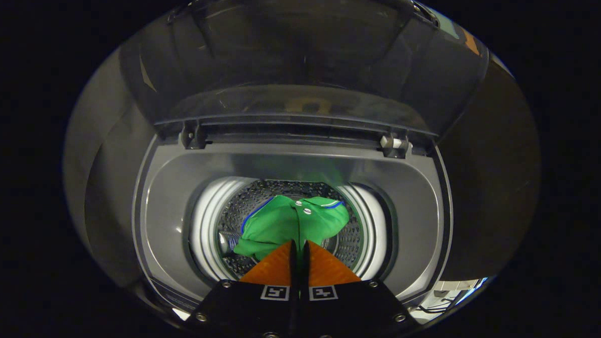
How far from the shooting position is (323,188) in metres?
0.21

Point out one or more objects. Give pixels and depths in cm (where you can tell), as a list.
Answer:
- perforated steel drum (353, 238): 18.8 cm
- green shirt (280, 226)
- top-loading washing machine (179, 223): 16.3 cm

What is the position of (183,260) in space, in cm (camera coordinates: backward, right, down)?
(-13.5, -15.0, 13.1)

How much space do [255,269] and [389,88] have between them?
0.20 metres

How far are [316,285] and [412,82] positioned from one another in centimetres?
19.7

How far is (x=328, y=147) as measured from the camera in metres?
0.16

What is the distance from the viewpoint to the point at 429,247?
11.7 centimetres

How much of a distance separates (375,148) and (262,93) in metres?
0.13

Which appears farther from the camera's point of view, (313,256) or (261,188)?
(261,188)

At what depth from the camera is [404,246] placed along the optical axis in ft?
0.51

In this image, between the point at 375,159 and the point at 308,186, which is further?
the point at 308,186

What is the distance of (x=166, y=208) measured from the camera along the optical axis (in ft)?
0.49

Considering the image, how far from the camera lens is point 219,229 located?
7.31 inches

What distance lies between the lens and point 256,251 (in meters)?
0.16

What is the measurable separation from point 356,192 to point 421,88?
0.17m

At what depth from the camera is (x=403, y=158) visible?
0.15 meters

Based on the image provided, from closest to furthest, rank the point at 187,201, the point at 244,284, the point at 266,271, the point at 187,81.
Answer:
the point at 244,284 < the point at 266,271 < the point at 187,81 < the point at 187,201

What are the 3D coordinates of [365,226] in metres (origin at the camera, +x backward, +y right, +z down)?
(-0.192, 0.086, 0.086)
